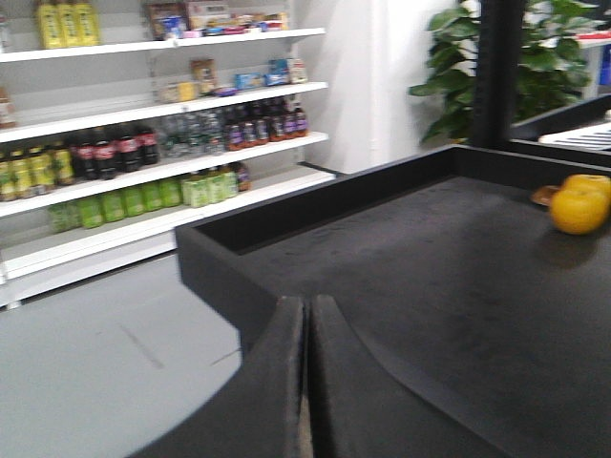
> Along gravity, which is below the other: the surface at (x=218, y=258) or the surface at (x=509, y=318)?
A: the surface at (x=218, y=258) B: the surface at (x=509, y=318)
B: the surface at (x=509, y=318)
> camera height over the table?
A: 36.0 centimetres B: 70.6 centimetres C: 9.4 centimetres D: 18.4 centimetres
A: 36.0 centimetres
